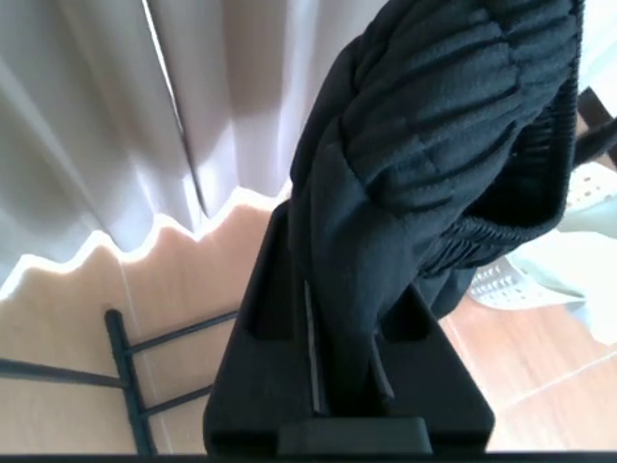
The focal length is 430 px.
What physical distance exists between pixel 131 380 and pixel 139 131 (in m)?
0.656

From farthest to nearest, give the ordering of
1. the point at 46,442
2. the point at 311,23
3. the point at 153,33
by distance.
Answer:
the point at 46,442 > the point at 311,23 > the point at 153,33

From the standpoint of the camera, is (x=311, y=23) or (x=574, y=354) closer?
(x=311, y=23)

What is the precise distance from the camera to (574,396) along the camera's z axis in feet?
4.143

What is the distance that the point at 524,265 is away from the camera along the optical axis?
3.856 ft

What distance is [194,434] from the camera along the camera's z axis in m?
1.084

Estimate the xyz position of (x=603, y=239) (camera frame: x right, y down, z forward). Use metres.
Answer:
(0.707, 0.019, 1.063)

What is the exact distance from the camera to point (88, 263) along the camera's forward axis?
123.1 centimetres

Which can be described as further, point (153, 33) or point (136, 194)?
point (136, 194)

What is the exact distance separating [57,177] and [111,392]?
1.926ft

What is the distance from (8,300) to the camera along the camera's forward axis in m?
1.161

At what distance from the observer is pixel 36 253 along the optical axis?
1109mm

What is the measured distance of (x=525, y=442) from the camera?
3.904 feet

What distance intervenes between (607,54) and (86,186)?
5.202 feet

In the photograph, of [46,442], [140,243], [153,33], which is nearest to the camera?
[153,33]

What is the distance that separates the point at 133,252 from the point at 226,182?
1.166 feet

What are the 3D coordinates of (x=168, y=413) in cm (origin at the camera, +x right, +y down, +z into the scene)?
(-36.6, 47.3, 109.7)

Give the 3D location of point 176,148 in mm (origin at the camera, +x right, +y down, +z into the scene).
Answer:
(-277, -173, 886)

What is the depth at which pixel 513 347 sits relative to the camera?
1.295 metres

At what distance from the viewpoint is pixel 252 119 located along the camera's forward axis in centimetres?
98.2

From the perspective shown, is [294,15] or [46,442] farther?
[46,442]

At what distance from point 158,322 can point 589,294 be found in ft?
3.556

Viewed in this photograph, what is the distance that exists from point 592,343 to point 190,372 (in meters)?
1.192
